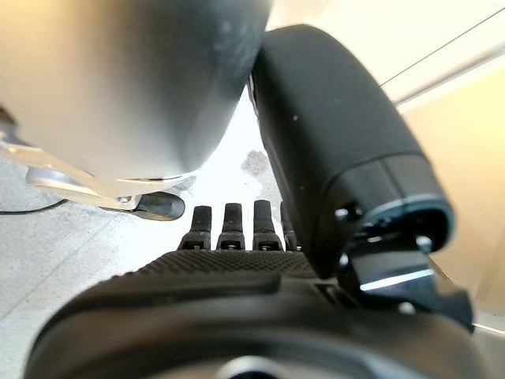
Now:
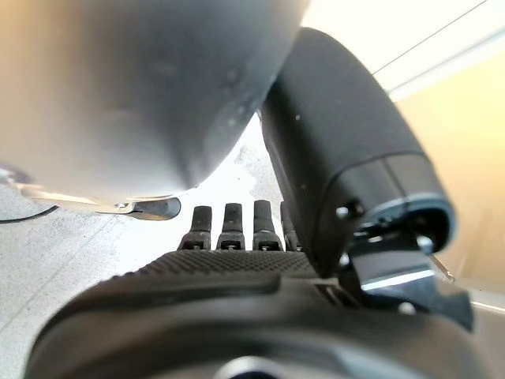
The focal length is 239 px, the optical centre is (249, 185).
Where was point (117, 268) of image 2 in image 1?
[118, 267]
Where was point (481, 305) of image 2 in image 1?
[496, 330]
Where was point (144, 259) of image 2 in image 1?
[145, 259]
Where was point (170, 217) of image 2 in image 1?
[174, 218]
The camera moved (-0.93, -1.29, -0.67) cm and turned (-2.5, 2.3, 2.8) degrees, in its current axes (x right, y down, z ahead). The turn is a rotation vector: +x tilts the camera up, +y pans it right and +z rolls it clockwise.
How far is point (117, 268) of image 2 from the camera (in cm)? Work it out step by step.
In image 1: (118, 267)
Lens distortion: small
Without the rotation = (118, 267) rotated by (2.5, -2.3, -2.8) degrees = (111, 264)
Disparity in x = 111 - 117 = -6 px, too small to triangulate
Depth by eye ≈ 51.7 cm
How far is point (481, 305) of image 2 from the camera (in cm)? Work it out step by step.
In image 1: (496, 330)
Lens distortion: too large to triangulate
Depth by eye ≈ 73.2 cm
